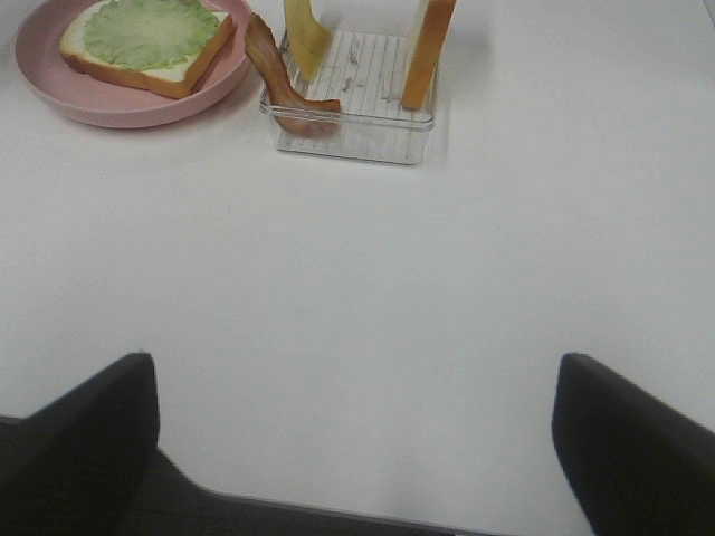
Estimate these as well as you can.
[request] How far in front of the tool tip does the white bread slice at (174, 83) sit along the gripper's axis, ignoring sideways offset? A rough figure will do.
[reply] 376mm
[request] Sideways move to line up with the white bread slice at (174, 83), please. A rough figure will do.
[reply] Left 141mm
[request] Looking at the image, how far left or right of the fingertips is the yellow cheese slice at (308, 38)? A rough figure will do.
[reply] Left 34mm
[request] If the hand keeps moving straight where it points, how far until the fingertips are level with the yellow cheese slice at (308, 38)? A rough figure will do.
[reply] 427mm
